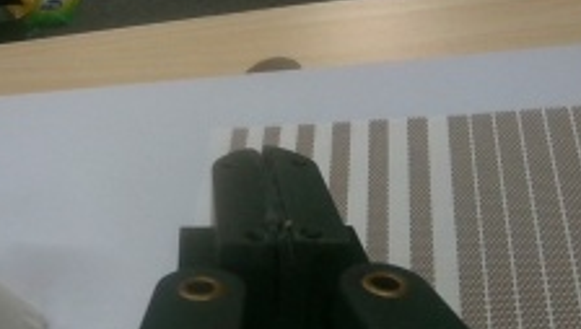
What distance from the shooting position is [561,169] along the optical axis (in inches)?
12.50

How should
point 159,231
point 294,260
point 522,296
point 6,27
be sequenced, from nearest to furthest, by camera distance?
point 294,260
point 522,296
point 159,231
point 6,27

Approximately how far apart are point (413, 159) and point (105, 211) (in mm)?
200

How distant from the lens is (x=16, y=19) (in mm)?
1709

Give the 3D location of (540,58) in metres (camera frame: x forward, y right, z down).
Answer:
(0.359, 0.147, -0.064)

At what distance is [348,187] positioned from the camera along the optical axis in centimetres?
33.8

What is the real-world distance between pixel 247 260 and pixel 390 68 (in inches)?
12.54

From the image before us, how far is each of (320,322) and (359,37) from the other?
1.236 feet

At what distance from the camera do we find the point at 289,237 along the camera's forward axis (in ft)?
0.267

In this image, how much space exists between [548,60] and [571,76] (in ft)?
0.055

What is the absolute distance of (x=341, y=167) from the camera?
0.347 m

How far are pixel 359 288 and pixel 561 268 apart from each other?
9.78 inches

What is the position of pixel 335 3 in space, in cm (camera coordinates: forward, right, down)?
(46.5, 3.5, -13.0)

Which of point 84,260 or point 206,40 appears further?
point 206,40

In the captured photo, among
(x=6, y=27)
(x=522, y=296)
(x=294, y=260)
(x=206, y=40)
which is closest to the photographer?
(x=294, y=260)

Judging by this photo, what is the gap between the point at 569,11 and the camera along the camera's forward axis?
40.7 centimetres

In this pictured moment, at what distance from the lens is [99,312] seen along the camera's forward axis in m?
0.325

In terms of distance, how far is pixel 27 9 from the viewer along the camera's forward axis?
1707 mm

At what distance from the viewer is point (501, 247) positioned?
30.0 cm

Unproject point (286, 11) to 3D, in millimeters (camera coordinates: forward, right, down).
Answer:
(475, -5, -128)

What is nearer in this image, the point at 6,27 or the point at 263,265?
the point at 263,265

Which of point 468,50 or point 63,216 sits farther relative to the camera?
point 468,50
